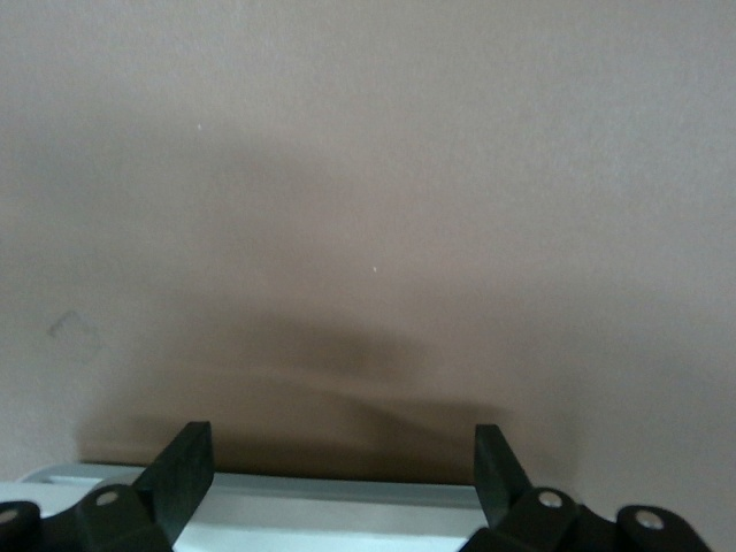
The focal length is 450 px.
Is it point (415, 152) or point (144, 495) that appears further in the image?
point (415, 152)

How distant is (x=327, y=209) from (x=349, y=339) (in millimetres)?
62

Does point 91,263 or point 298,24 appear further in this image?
point 91,263

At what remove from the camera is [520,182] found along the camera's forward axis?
0.190 meters

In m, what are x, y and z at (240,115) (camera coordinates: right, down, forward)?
(-0.055, -0.070, 0.187)

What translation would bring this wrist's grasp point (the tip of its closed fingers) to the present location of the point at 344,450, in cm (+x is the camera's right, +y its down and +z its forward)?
(-0.4, 2.6, 6.7)

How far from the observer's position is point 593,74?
17.7 centimetres

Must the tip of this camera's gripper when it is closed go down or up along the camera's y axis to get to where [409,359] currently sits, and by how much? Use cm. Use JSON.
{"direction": "up", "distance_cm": 2.4}

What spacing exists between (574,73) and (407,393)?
6.25 inches

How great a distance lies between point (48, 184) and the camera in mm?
199

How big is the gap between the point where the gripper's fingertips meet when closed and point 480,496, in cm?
5.0

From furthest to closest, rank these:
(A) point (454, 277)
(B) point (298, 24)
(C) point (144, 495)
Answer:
1. (A) point (454, 277)
2. (B) point (298, 24)
3. (C) point (144, 495)

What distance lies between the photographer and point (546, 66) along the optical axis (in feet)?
0.579

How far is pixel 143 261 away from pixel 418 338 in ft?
0.439

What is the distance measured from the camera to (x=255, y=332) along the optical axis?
8.44 inches

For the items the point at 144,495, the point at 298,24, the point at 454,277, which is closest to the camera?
the point at 144,495

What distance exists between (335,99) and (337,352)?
0.374ft

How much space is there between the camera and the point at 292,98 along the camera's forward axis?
184 millimetres

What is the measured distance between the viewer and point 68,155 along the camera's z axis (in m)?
0.195

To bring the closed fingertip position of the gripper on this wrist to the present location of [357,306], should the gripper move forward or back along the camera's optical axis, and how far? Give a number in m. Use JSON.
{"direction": "forward", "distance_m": 0.044}

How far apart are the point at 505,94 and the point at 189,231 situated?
0.149m

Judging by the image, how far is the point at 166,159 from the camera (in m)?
0.193

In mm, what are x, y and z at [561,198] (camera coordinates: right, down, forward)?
(82, -36, 191)

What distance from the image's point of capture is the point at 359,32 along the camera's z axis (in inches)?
6.94

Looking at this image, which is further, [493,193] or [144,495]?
[493,193]

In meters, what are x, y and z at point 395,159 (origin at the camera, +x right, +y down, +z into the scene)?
(0.010, -0.052, 0.189)

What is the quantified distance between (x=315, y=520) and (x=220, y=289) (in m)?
0.113
